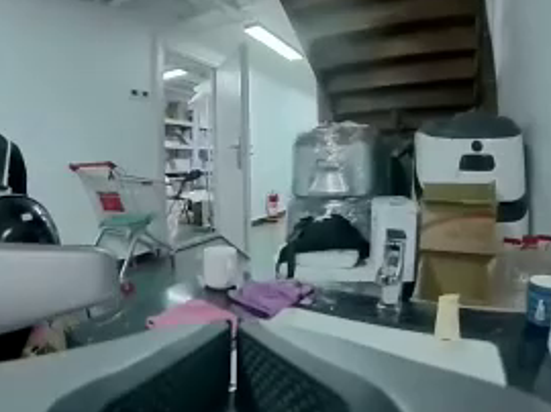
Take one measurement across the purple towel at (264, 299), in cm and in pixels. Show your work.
Actual size ≈ 16.5 cm
Edge pixels: (233, 301), (307, 297)
Size in the image = √((307 − 233)² + (301 − 297)²) = 74 px
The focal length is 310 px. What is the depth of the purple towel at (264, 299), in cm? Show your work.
Distance from the camera = focal length × actual size ÷ size in the image = 310 × 16.5 ÷ 74 = 69.1 cm
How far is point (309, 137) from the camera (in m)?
1.799
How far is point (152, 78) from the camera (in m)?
2.679
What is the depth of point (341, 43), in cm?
218.1
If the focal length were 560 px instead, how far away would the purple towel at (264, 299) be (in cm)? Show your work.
Distance from the camera = focal length × actual size ÷ size in the image = 560 × 16.5 ÷ 74 = 124.9 cm
